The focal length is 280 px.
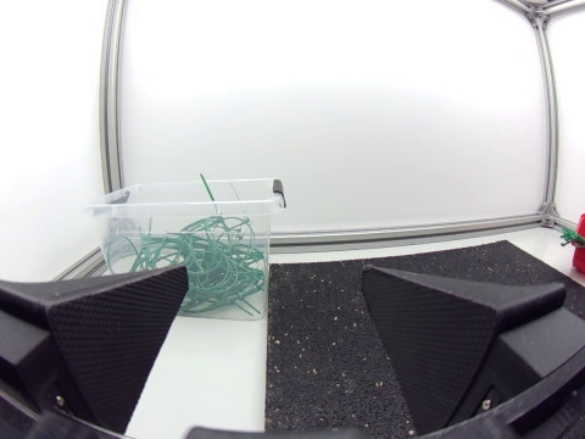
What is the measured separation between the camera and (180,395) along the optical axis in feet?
0.752

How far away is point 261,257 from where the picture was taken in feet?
1.108

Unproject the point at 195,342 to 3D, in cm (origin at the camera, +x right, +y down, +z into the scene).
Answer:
(-12.2, 16.1, 31.8)

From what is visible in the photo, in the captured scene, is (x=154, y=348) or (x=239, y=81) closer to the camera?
(x=154, y=348)

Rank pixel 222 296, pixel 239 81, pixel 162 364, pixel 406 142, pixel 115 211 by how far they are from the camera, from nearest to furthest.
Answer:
1. pixel 162 364
2. pixel 115 211
3. pixel 222 296
4. pixel 239 81
5. pixel 406 142

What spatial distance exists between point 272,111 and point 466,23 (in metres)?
0.635

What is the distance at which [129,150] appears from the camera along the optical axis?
22.18 inches

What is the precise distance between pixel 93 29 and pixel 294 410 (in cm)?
76.8

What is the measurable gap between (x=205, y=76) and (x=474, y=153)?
72.1 cm

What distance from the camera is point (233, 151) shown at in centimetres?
58.7

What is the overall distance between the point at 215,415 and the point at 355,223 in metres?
0.527

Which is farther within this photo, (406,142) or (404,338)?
(406,142)

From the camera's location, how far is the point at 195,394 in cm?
23.4

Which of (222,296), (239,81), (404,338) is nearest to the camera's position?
(404,338)

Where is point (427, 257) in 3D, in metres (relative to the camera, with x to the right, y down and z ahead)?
(0.276, 0.082, 0.518)

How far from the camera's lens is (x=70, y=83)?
0.365 m

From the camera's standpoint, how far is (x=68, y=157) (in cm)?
39.9

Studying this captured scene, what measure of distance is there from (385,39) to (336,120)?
0.813ft

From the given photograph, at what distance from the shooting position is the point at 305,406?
216 millimetres

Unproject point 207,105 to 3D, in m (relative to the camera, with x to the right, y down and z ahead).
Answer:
(-0.185, -0.251, 0.553)

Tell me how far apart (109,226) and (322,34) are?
57.6 centimetres

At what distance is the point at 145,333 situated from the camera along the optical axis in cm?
7.2
